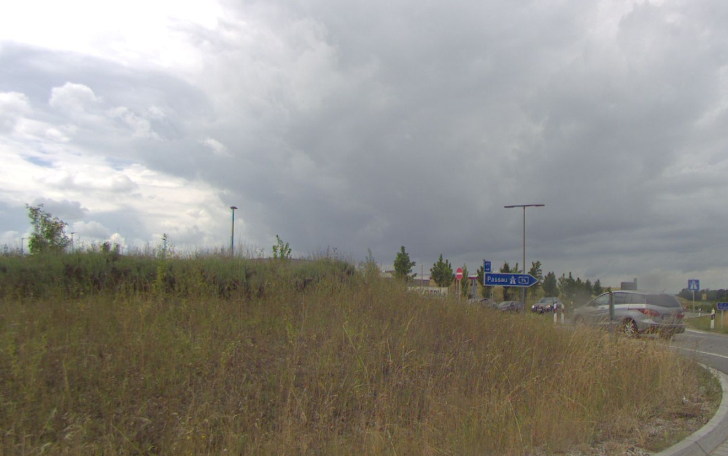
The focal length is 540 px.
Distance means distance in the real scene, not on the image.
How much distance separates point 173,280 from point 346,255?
515cm

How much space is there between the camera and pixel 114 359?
5838mm

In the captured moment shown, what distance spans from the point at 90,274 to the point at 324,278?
387 cm

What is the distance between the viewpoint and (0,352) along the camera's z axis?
5587 mm

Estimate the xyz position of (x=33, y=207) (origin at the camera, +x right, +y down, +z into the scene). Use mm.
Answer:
(-7072, -394, 12156)

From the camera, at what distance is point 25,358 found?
547 centimetres

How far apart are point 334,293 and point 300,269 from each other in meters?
2.28

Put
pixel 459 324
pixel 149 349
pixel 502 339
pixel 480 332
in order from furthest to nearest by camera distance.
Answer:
pixel 459 324, pixel 480 332, pixel 502 339, pixel 149 349

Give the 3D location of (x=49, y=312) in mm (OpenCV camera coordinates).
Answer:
(-4057, 1064, 7216)

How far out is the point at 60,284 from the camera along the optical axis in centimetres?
738

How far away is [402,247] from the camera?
61021 millimetres

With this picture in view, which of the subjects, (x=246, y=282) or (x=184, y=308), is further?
(x=246, y=282)

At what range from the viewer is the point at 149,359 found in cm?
593

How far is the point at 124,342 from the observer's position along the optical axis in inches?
249

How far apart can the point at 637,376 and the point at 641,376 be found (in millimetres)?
555

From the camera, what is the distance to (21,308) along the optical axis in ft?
25.4

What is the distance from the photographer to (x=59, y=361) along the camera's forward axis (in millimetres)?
5555

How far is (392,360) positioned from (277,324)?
6.20 ft

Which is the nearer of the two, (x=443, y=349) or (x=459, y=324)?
(x=443, y=349)

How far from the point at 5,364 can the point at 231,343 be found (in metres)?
2.16

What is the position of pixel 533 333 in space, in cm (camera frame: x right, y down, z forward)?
(315, 187, 984)

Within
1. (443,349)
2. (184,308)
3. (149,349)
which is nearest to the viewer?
(149,349)

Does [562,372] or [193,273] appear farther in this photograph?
[193,273]
